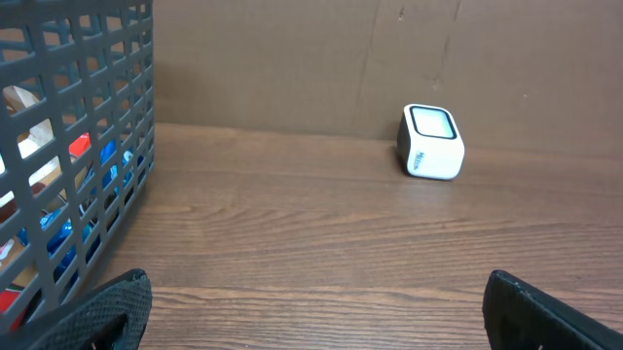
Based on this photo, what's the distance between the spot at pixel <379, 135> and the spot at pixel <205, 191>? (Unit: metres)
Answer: 0.379 metres
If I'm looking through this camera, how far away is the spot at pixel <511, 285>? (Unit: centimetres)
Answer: 7.9 centimetres
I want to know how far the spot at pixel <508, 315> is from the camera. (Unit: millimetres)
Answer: 78 millimetres
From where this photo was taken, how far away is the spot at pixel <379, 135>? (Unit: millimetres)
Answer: 656 millimetres
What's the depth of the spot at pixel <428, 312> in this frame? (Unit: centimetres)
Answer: 29.8 centimetres
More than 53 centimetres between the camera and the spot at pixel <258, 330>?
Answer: no
